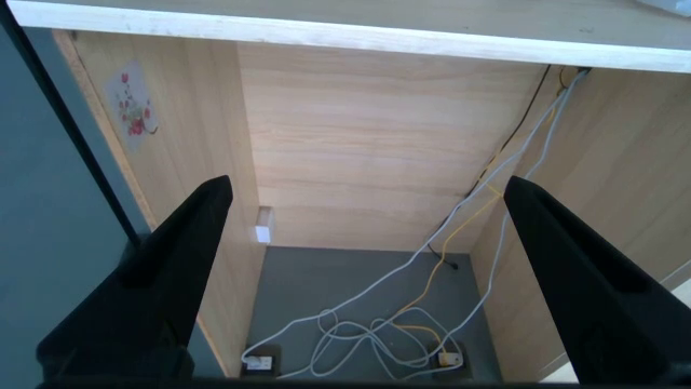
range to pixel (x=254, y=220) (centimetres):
103.3
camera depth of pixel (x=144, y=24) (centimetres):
24.9
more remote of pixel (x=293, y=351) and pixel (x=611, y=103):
pixel (x=293, y=351)
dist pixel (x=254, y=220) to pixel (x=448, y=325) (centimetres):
67.7
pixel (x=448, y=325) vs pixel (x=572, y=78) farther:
pixel (x=448, y=325)
